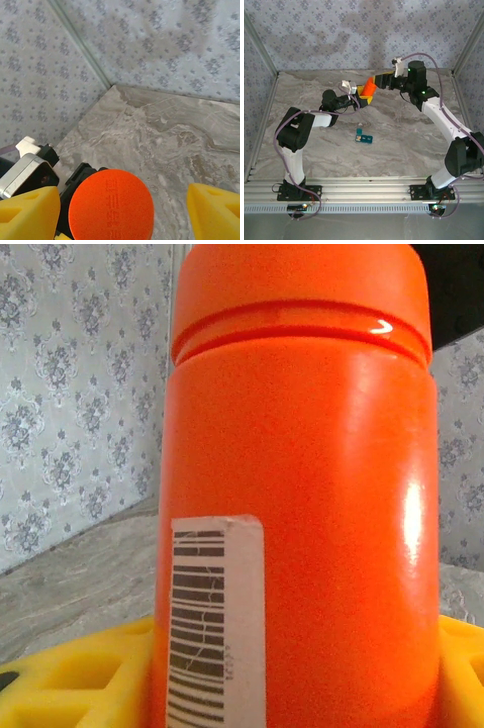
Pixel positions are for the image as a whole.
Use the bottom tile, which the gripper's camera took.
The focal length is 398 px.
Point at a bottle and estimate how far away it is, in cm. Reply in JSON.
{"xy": [303, 495], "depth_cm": 5.4}
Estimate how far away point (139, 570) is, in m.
0.49
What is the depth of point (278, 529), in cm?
5.4
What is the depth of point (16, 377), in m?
0.42
